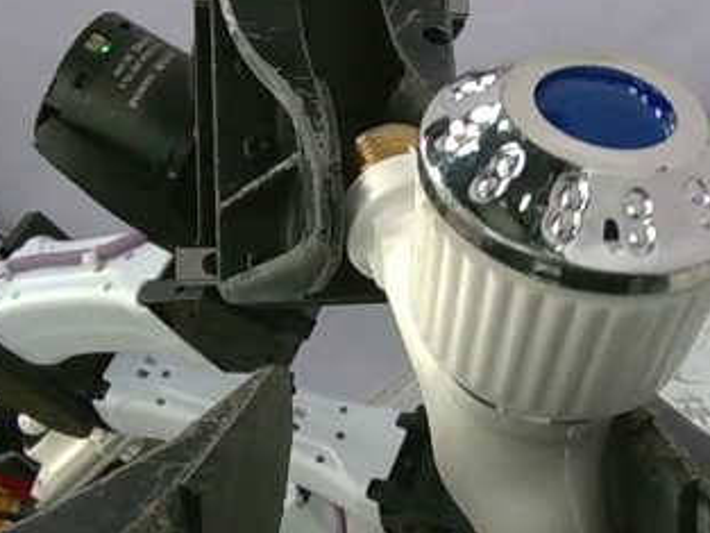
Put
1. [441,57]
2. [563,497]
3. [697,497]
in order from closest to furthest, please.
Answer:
[697,497], [563,497], [441,57]

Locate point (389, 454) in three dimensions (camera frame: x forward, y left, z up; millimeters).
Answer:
(523, -21, -111)

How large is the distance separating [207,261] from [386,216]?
92 millimetres

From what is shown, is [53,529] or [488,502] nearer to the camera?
[53,529]

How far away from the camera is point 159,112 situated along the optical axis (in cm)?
30.2

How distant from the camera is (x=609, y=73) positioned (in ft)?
0.33

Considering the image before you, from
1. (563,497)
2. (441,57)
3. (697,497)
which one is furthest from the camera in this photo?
(441,57)

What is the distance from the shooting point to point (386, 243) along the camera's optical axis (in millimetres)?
157

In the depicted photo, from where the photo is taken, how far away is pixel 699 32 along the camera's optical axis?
2.349ft

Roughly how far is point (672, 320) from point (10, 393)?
1.721ft

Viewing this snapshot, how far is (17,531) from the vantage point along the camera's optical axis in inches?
3.40

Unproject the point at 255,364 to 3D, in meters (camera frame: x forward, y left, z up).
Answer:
(0.384, 0.041, -0.042)

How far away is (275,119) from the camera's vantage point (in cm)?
23.5

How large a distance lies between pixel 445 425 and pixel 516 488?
0.041ft

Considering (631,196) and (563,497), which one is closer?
(631,196)

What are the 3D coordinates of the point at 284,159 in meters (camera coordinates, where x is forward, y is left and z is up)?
(0.228, 0.017, 0.027)

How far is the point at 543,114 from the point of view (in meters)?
0.10

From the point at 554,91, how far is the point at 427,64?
0.12 meters

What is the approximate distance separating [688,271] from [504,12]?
66.2 centimetres

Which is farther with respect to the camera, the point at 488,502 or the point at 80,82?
the point at 80,82

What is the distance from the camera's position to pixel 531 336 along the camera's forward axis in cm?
9.4

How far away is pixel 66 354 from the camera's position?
20.66 inches

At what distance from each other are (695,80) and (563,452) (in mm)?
702
